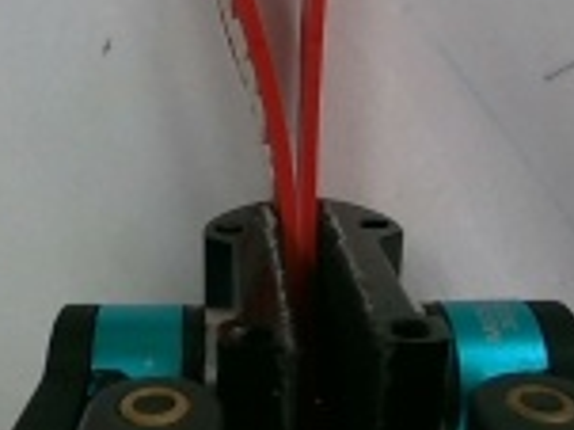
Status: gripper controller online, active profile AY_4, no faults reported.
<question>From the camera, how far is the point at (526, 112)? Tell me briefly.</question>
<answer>Its depth is about 0.116m.</answer>
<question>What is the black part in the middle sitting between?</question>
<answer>Two shiny teal parts</answer>
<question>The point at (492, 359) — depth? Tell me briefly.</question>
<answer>It's roughly 0.080m from the lens.</answer>
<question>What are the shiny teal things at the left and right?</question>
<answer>Metallic teal parts of the gripper</answer>
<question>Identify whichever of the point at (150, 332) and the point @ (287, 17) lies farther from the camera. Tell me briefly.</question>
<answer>Farther: the point @ (287, 17)</answer>
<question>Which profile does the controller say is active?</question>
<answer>The active profile is AY_4.</answer>
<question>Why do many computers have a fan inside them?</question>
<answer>The fan moves air to carry heat away from parts such as the processor.</answer>
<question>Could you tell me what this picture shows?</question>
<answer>A black mechanical gripper with shiny teal parts on both sides and two long red strips extending from its middle, against a pale, plain surface.</answer>
